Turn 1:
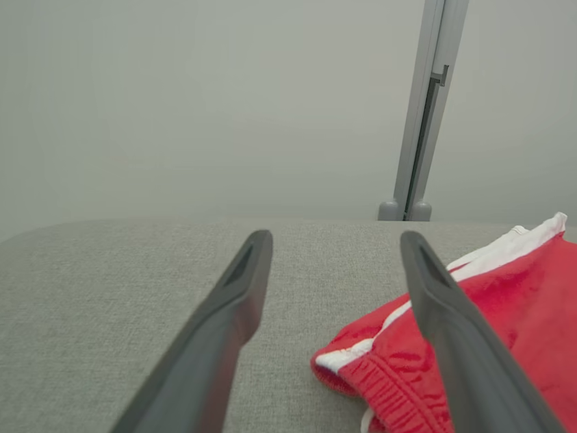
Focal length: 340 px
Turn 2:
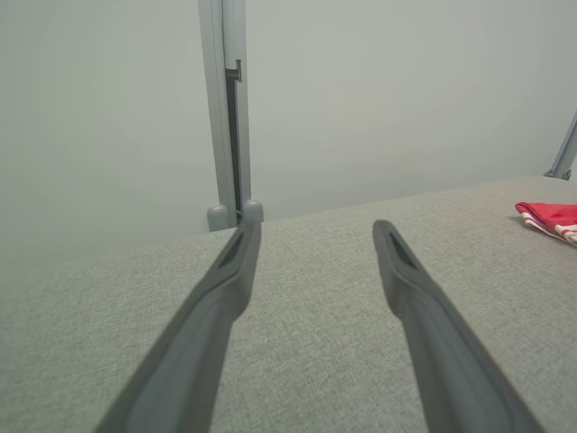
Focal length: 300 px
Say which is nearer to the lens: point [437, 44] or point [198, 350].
point [198, 350]
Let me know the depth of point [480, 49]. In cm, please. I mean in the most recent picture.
approx. 60.4 cm
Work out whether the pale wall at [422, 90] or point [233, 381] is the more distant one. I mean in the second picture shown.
the pale wall at [422, 90]
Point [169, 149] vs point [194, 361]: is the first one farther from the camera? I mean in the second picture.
yes
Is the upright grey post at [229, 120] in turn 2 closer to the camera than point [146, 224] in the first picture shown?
no
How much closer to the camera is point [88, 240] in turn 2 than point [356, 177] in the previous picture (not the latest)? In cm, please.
9.7 cm
